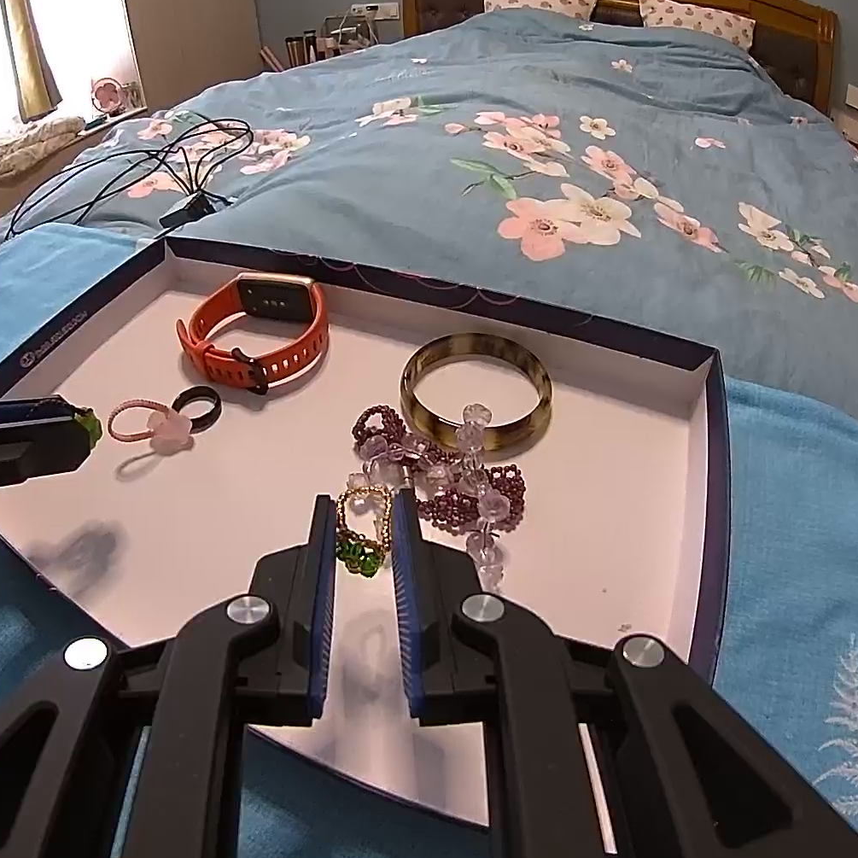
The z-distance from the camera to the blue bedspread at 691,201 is 560 mm.
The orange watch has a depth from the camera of 250 mm.
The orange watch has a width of 67 mm.
